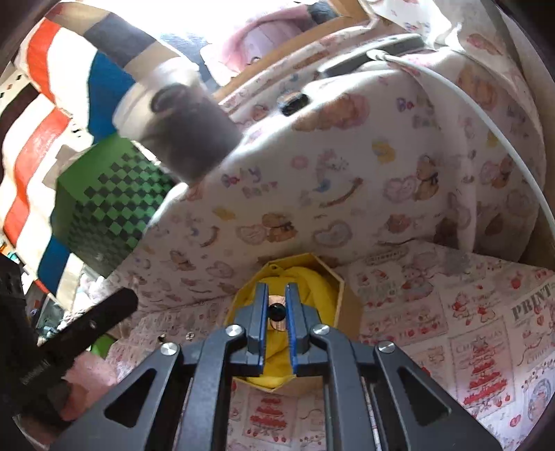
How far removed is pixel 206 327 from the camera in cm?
26.7

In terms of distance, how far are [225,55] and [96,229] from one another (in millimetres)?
296

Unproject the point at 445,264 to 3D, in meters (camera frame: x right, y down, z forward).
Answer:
(0.147, 0.026, 0.140)

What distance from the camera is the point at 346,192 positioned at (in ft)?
0.474

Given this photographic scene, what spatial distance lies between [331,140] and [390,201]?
0.225ft

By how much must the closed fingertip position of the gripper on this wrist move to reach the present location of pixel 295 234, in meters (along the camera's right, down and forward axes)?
(0.017, -0.036, 0.061)

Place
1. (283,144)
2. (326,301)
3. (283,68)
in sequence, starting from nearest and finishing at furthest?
(283,144) < (326,301) < (283,68)

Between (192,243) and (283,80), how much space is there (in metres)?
0.201

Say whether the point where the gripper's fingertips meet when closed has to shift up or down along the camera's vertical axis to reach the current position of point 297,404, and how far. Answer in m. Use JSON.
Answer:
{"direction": "down", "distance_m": 0.100}

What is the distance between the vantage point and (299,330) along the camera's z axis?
81 mm

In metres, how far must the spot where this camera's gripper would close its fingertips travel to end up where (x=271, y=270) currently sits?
0.084

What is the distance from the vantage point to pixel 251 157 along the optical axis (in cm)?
13.8

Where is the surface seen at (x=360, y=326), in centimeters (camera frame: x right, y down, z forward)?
(6.8, 7.4, 15.0)

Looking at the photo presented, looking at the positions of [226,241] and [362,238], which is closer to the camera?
[362,238]

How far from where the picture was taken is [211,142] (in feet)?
0.533

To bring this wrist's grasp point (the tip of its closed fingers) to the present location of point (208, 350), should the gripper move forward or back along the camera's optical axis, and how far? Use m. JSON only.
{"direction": "back", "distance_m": 0.062}

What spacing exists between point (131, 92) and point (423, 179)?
0.789ft

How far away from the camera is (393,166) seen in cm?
12.6

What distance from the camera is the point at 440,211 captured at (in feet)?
0.481

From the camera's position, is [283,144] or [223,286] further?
[223,286]

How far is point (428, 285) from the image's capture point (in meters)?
0.139

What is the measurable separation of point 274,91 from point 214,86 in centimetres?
16.8

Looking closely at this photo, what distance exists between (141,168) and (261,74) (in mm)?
201

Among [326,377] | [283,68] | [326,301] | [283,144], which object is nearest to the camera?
[326,377]

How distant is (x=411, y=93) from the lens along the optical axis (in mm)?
89

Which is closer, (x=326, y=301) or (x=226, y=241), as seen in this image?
(x=326, y=301)

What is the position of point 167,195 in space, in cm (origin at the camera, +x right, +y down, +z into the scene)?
(-14.8, -5.3, 26.1)
